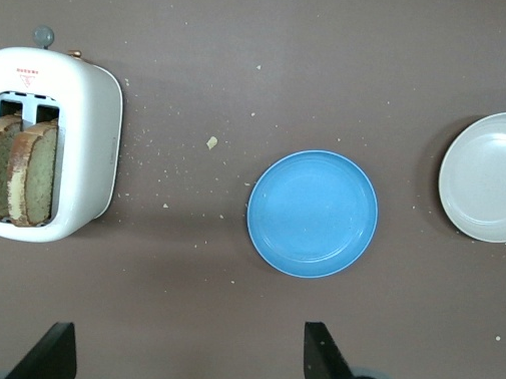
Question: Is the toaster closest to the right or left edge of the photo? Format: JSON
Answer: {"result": "left"}

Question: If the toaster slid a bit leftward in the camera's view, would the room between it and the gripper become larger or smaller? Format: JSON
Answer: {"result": "larger"}

